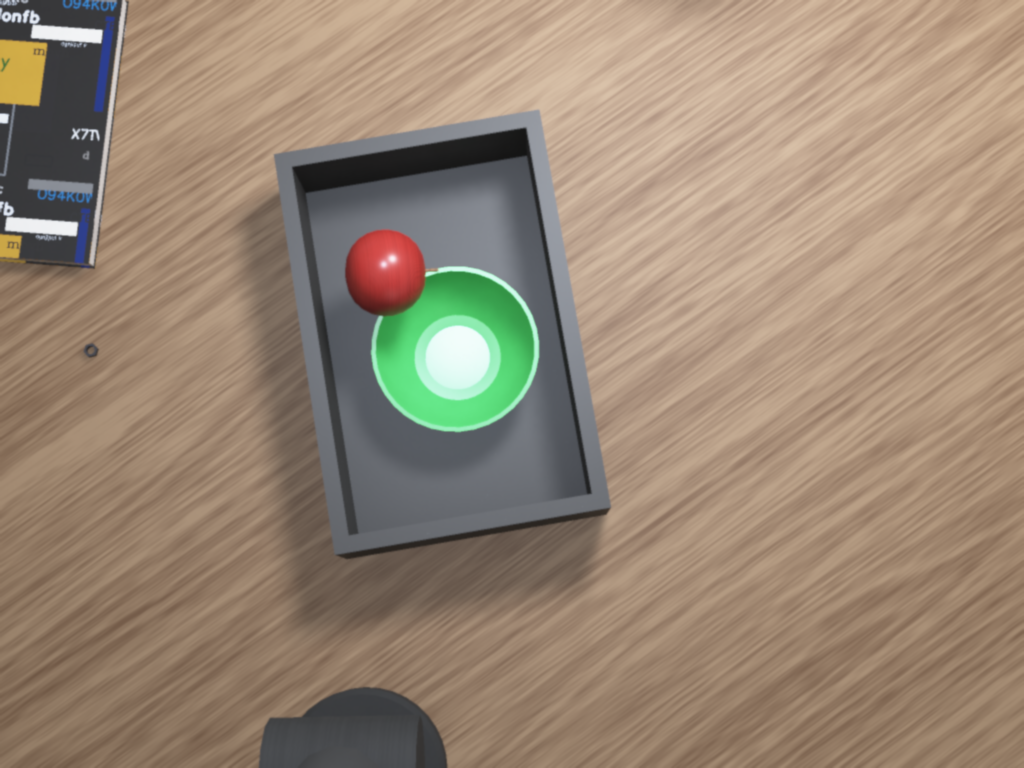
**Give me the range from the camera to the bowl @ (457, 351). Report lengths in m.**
1.209 meters

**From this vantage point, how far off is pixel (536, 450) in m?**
1.200 meters

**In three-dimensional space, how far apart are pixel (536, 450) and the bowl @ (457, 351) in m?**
0.097 meters

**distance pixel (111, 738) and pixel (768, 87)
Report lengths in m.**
0.713 meters

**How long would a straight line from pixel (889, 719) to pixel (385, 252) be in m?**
0.508 meters

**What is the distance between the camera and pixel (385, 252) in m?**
1.118 meters

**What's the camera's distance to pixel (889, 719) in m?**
1.169 meters

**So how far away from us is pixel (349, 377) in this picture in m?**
1.211 meters

